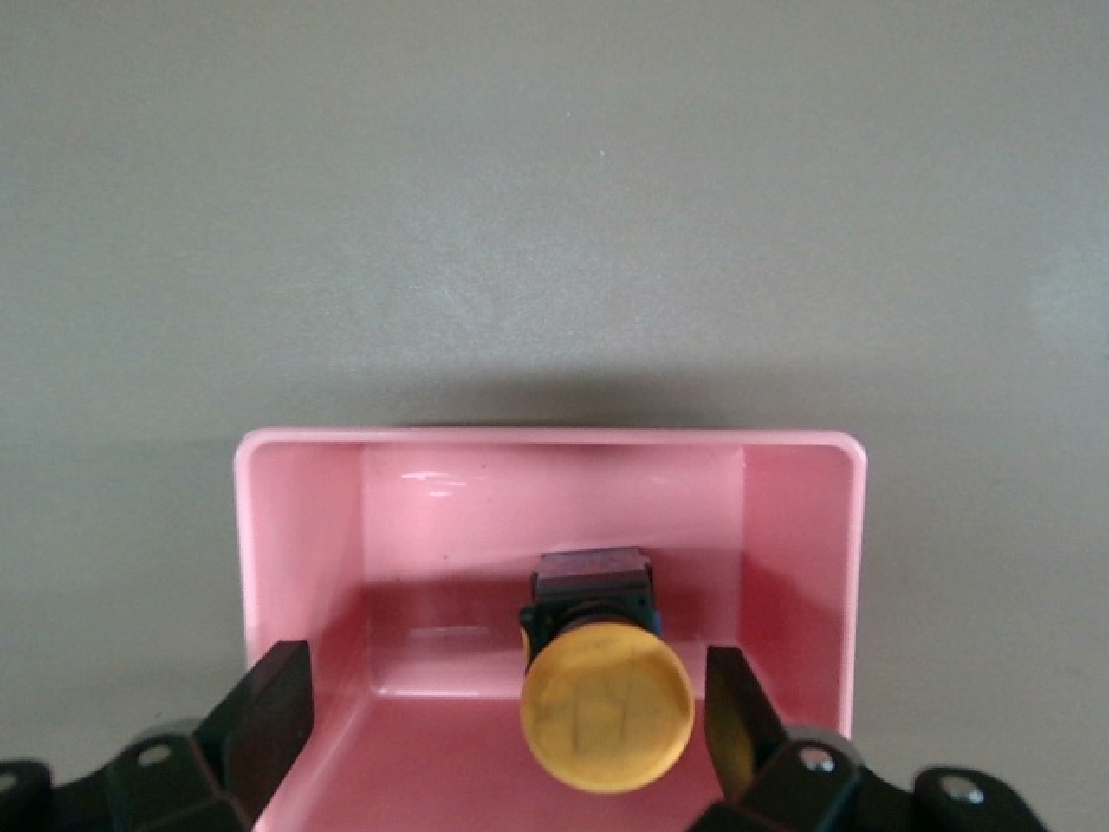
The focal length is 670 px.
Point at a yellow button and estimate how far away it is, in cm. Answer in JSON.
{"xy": [607, 701], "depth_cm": 14.6}
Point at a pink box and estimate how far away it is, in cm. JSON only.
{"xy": [390, 541], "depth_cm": 22.7}
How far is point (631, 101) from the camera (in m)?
0.216
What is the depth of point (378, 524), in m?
0.227
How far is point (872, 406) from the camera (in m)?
0.226
